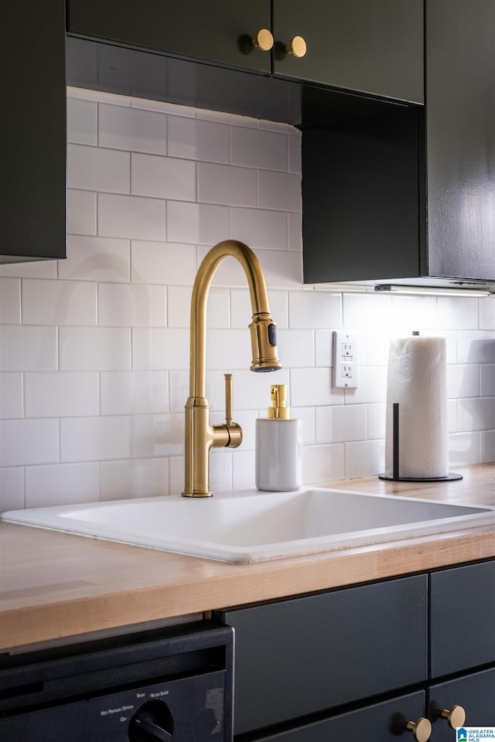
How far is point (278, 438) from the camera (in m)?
2.77
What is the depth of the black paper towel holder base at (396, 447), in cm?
301.6
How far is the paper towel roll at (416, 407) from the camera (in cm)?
301.8
